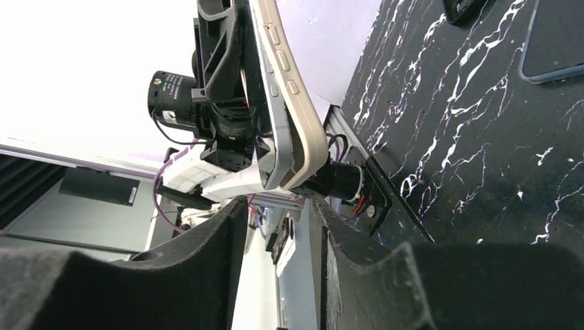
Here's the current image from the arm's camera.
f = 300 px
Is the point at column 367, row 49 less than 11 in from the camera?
nope
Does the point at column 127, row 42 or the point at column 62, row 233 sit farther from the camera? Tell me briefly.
My answer is the point at column 62, row 233.
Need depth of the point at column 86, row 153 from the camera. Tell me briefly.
Looks like 30 in.
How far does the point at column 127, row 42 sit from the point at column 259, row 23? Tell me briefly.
Around 26 in.
